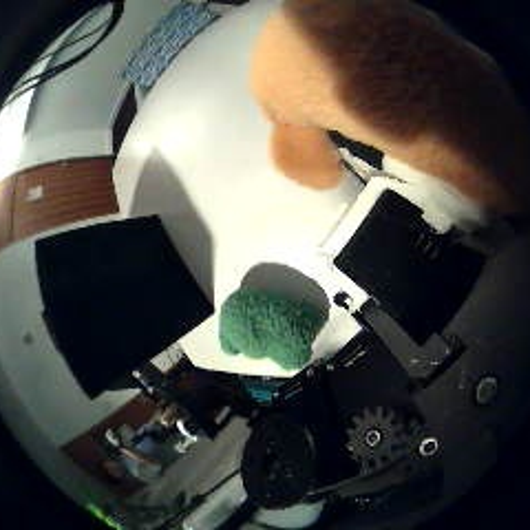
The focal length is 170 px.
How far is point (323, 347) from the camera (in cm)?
23.9
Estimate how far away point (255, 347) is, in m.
0.179
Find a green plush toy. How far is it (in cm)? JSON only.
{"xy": [272, 325], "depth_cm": 18.0}
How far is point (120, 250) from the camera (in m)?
0.247
